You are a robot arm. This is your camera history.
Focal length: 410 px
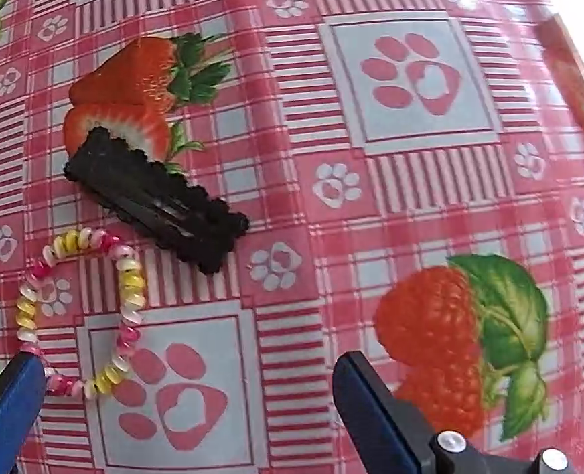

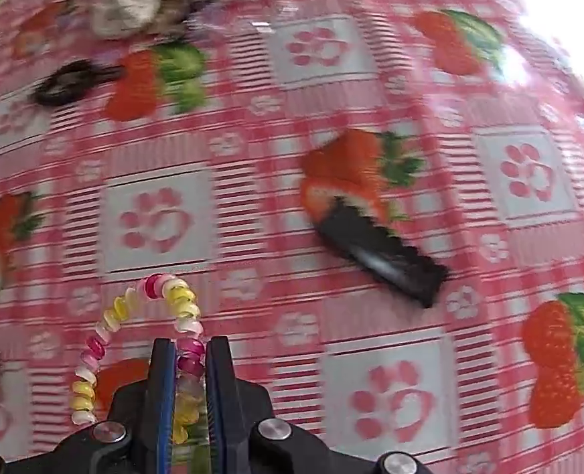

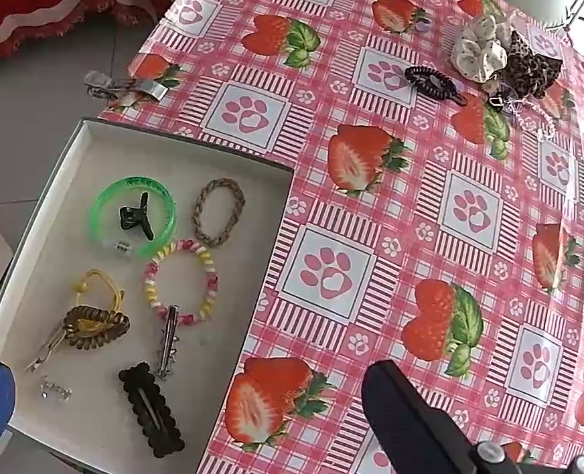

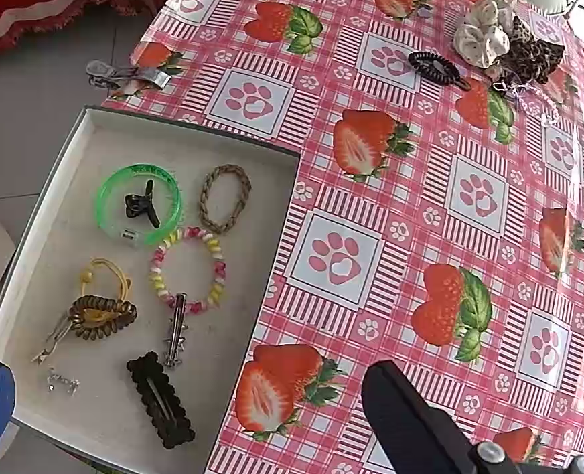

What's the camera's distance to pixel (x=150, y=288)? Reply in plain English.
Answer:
About 32.7 cm.
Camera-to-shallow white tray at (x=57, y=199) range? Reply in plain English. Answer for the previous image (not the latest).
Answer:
The camera is 33.9 cm from the shallow white tray at (x=57, y=199).
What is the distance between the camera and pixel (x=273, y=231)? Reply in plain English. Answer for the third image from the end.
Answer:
Looks like 24.1 cm.
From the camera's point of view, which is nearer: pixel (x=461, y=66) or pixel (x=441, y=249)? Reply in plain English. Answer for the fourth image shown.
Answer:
That's pixel (x=441, y=249).
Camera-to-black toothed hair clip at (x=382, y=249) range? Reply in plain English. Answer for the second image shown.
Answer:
Roughly 22.8 cm from the viewpoint.
